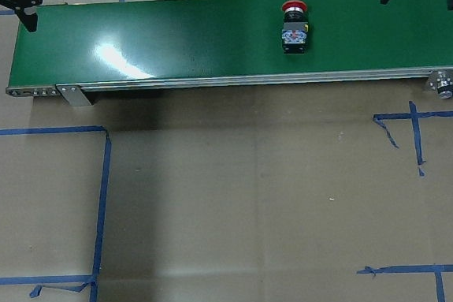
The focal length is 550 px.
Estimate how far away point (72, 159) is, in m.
0.873
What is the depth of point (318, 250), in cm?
79.5
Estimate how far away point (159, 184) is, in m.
0.852
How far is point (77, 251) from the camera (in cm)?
81.3
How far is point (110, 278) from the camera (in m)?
0.798
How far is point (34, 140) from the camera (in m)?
0.898
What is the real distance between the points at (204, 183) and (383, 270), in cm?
29.1
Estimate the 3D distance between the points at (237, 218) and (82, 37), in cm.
38.4
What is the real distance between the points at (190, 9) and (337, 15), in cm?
23.9
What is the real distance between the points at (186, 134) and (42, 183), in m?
0.237
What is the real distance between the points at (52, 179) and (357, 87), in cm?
50.9
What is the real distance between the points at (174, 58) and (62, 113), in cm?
21.4
